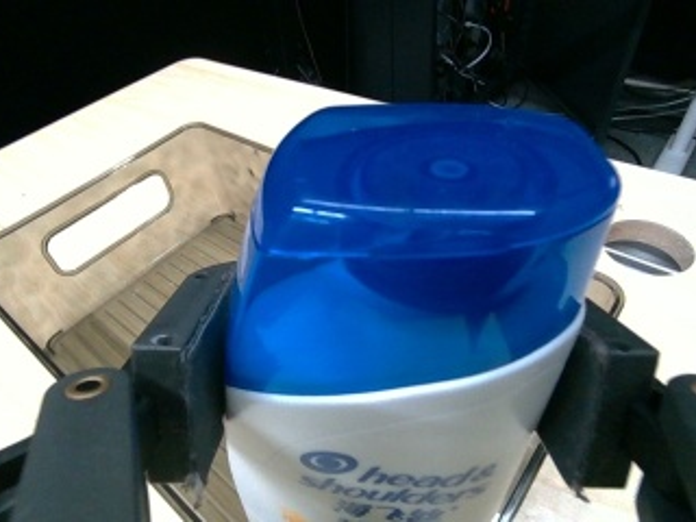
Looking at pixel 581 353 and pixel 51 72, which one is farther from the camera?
pixel 51 72

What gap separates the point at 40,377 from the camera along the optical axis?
264 millimetres

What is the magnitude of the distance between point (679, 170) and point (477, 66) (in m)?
0.67

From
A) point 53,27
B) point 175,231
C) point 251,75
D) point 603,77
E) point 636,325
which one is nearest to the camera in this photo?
point 636,325

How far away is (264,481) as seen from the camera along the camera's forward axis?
0.09 metres

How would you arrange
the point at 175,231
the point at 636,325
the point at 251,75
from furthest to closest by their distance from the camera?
the point at 251,75
the point at 175,231
the point at 636,325

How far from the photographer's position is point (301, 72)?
138.1cm

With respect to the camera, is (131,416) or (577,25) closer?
(131,416)

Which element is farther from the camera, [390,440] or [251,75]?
[251,75]

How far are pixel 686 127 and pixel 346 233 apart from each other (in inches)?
64.20

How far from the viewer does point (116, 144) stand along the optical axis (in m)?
0.45

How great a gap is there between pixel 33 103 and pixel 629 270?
0.94 metres

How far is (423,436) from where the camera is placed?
2.81 inches

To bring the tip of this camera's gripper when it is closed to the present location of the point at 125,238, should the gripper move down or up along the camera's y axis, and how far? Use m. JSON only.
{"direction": "up", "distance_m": 0.021}

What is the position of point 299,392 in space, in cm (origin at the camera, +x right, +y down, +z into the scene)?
(-0.7, 2.0, 7.1)

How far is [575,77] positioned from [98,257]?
1.43 metres

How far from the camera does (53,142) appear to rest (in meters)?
0.46

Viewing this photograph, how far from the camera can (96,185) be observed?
262 millimetres

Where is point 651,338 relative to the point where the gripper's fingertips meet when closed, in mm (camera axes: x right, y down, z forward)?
(152, 33, 137)

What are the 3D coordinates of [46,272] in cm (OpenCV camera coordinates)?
(-17.3, 0.7, 26.2)

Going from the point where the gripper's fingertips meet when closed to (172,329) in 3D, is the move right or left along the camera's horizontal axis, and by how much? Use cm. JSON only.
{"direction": "left", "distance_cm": 3.0}

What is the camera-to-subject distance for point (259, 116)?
0.46 m

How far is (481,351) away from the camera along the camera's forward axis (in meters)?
0.07

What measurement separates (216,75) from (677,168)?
138.2cm

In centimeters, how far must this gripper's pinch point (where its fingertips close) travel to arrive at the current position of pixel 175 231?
24.6

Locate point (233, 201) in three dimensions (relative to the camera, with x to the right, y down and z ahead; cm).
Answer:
(-8.3, -4.3, 33.9)

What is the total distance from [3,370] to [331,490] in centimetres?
27.8
